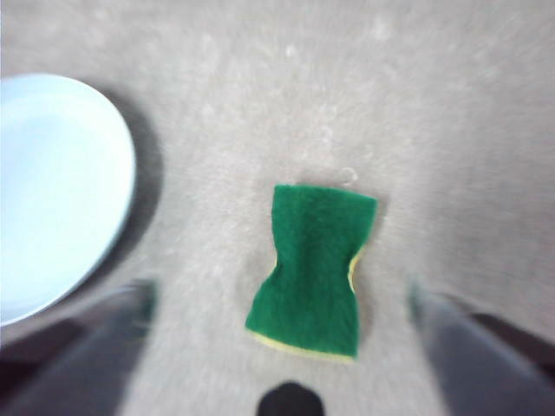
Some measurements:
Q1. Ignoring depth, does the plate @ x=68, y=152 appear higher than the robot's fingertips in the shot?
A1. Yes.

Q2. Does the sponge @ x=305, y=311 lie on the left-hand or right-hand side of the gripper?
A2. To bring the tool in line with the sponge, nudge it right.

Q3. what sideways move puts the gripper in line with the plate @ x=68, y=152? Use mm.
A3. The side-to-side move that centers the gripper on the plate is 175 millimeters left.

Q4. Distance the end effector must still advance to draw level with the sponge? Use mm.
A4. For the fingertips to be even with the sponge, the arm must advance 77 millimeters.

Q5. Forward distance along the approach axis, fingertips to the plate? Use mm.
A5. Counting only the direction the gripper points, the plate is ahead of the jaw tips by 199 millimeters.

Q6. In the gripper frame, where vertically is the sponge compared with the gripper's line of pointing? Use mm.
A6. Measured in the wrist cam image, the sponge's vertical distance from the end effector's aim line is 68 millimeters down.

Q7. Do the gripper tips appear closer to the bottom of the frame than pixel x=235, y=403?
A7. No.

